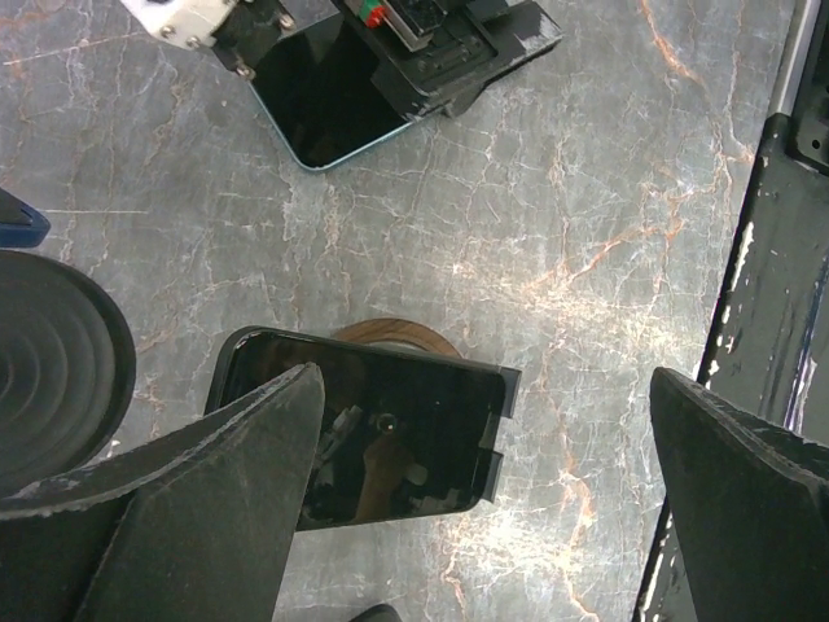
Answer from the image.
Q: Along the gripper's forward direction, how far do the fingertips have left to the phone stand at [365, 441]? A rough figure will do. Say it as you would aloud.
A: twenty-one millimetres
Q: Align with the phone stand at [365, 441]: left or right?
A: left
